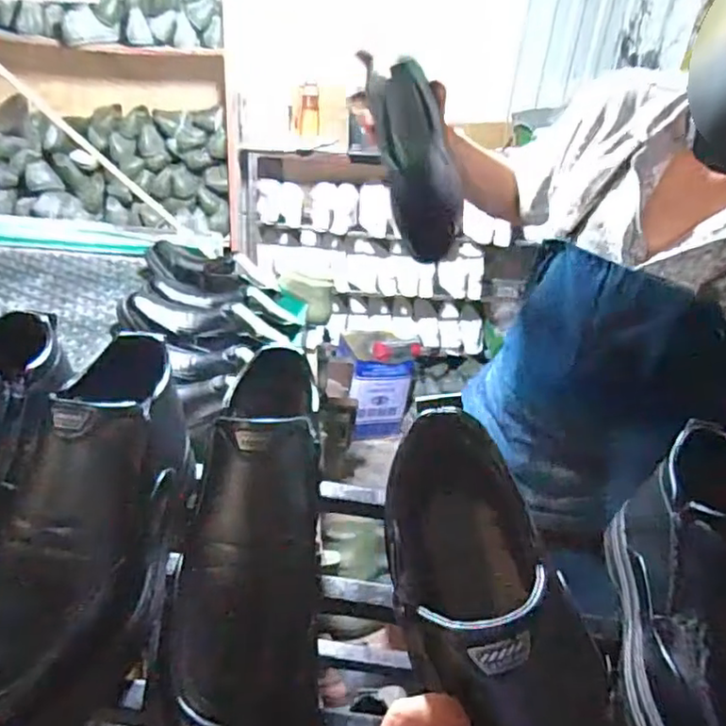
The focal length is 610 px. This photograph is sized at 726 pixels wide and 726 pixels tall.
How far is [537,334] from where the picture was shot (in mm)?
886

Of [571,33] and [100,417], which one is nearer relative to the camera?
[100,417]

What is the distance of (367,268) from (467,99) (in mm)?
741

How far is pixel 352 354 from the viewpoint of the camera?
2.214 m

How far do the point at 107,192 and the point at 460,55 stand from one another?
1.346 meters

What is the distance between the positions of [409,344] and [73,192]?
1.228 metres

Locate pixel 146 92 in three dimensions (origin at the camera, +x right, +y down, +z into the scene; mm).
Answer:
(-778, -971, 2209)

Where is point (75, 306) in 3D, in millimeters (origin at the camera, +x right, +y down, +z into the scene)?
(-544, -106, 1163)

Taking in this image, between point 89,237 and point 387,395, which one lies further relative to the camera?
point 387,395

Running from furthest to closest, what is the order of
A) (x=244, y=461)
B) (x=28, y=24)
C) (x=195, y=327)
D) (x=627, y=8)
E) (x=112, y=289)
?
(x=627, y=8)
(x=28, y=24)
(x=112, y=289)
(x=195, y=327)
(x=244, y=461)

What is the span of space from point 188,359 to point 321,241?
1447 mm

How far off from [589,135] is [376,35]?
5.549ft

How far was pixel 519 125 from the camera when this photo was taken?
7.552 feet

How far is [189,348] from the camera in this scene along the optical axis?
1017mm

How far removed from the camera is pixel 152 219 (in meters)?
2.050

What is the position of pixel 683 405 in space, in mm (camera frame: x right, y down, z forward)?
(392, 52, 751)

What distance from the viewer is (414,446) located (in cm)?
31.8

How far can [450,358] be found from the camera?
2.489m

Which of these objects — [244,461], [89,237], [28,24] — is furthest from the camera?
[28,24]

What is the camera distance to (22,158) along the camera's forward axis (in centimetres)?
195.6

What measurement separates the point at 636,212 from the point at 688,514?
0.452 meters

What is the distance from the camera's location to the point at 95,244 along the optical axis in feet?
4.745

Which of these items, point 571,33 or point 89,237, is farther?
point 571,33
